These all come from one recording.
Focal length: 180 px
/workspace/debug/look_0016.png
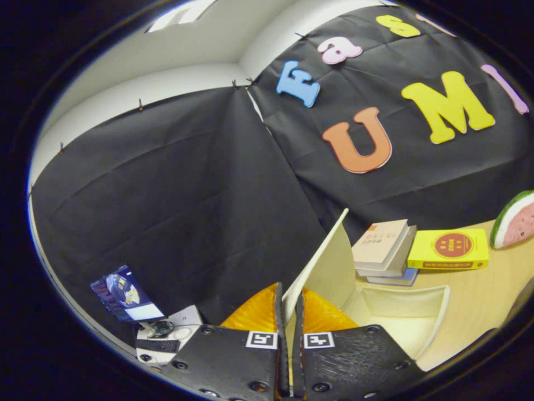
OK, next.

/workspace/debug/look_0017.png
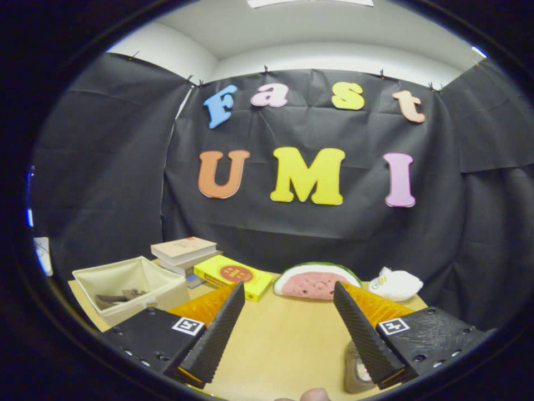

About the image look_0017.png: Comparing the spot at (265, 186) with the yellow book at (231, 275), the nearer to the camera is the yellow book at (231, 275).
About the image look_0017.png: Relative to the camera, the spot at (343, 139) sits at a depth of 0.793 m.
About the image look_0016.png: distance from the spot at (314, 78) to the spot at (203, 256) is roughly 1.228 m
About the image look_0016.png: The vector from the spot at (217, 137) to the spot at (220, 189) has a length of 0.342 m.
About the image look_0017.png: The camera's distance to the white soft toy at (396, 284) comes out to 0.403 m.
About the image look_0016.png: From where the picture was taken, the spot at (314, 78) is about 0.717 m away.
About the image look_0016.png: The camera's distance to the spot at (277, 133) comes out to 1.026 m.
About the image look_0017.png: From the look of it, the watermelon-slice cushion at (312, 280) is 0.509 m from the camera.
